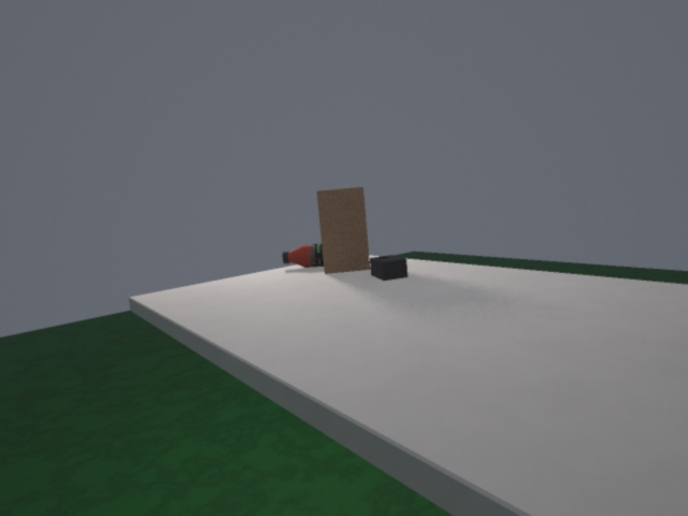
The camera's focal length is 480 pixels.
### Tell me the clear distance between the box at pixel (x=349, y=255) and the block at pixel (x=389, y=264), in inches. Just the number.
2.5

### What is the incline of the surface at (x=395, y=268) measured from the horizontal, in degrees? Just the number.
90

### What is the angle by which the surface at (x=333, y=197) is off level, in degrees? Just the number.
90

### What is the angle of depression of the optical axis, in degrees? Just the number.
8

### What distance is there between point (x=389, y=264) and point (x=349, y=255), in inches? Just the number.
5.8

